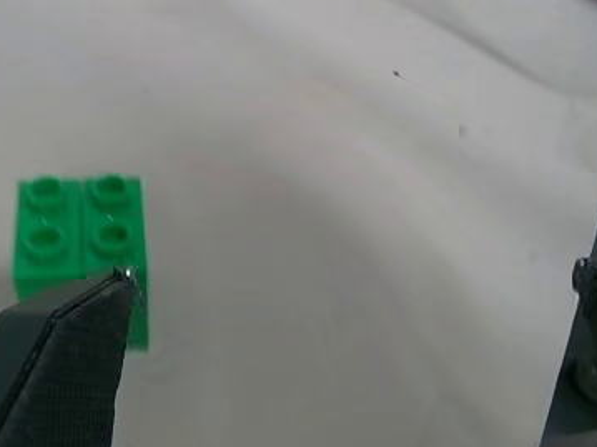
Give me the range from the camera to the surface at (93, 344). [cm] Reply in plain English.
=> Around 8.2 centimetres.
How far from the camera would you say the surface at (443, 444) is? [cm] Reply in plain English.
=> Its depth is about 17.9 centimetres.
what is distance of the surface at (414, 85) to the camera
[cm] Reply in plain English.
=> Estimated at 29.1 centimetres.
Estimate how far from the lens the surface at (333, 123) is. [cm] Reply in plain English.
=> Its depth is about 26.2 centimetres.
Estimate depth: the surface at (12, 381). [cm] Reply in plain English.
=> Around 6.5 centimetres.
How much distance lies between the surface at (443, 444) and the surface at (333, 123), point to point? [cm] Reply in plain English.
=> Close to 13.3 centimetres.
how far the surface at (93, 186) from the surface at (93, 344)
[cm] Reply in plain English.
=> My estimate is 8.9 centimetres.
Between the surface at (433, 203) and the surface at (93, 186), what's closest to the camera? Reply in plain English.
=> The surface at (93, 186), it seems.
